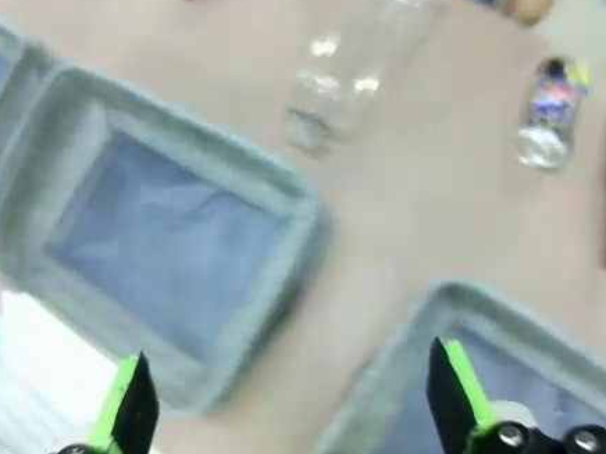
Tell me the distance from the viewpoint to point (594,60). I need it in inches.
50.9 in
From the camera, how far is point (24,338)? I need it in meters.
0.423 m
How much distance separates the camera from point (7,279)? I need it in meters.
0.428 m
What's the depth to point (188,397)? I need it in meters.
0.427 m
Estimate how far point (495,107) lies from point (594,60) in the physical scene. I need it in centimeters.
111.9 cm
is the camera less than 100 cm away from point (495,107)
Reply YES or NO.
YES
